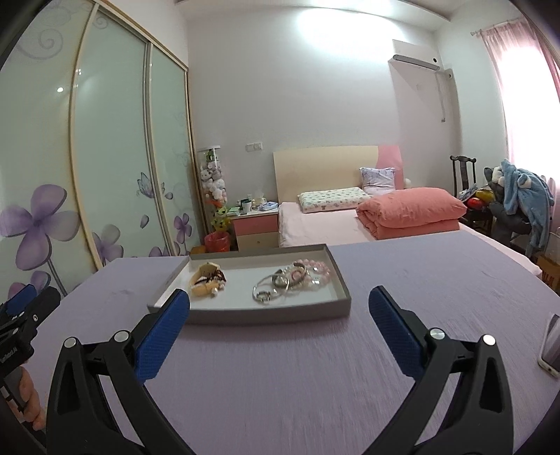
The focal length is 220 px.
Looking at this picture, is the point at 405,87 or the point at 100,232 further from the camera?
the point at 405,87

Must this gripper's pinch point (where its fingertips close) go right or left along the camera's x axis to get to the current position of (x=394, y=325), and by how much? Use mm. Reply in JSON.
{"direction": "right", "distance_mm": 47}

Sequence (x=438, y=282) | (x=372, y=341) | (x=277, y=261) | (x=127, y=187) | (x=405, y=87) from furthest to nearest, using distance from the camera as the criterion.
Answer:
(x=405, y=87), (x=127, y=187), (x=277, y=261), (x=438, y=282), (x=372, y=341)

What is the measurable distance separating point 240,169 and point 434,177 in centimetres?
245.5

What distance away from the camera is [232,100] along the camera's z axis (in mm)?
2065

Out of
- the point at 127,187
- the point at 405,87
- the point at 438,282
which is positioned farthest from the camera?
the point at 405,87

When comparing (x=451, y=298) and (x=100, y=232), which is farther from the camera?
(x=100, y=232)

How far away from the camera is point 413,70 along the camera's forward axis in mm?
1843

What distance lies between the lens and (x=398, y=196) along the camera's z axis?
4.137 feet

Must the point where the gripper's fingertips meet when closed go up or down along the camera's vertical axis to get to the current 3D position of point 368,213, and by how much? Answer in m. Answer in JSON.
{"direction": "up", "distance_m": 0.138}

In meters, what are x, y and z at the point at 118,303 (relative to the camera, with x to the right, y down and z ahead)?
(-0.348, 0.164, 0.347)

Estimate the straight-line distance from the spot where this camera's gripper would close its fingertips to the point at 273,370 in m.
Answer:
0.159

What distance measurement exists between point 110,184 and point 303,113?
1.967m

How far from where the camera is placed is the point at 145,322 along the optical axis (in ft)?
0.231

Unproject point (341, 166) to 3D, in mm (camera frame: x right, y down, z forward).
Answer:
(661, -658, 2211)

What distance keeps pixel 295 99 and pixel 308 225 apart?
1.458 meters

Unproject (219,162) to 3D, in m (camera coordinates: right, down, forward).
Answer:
(-0.671, -0.730, 2.274)

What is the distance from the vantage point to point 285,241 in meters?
1.411

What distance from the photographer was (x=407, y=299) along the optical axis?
29.6 cm

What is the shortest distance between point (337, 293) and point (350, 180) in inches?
83.34

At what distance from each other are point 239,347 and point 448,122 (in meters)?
3.373

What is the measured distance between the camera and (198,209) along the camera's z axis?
2303mm

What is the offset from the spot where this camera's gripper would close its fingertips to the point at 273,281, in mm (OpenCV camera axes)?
(-13, 63, 260)

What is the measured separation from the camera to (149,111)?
1277 mm

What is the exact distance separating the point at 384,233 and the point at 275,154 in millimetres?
1450

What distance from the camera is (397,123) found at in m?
2.096

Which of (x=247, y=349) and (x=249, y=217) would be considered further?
(x=249, y=217)
